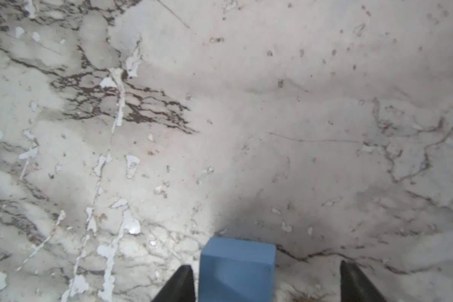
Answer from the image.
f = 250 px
depth of the light-blue block @ (237,263)
Measure in cm.
9 cm
My fingers vs the light-blue block @ (237,263): how far apart, left to right in cm?
Left: 1 cm
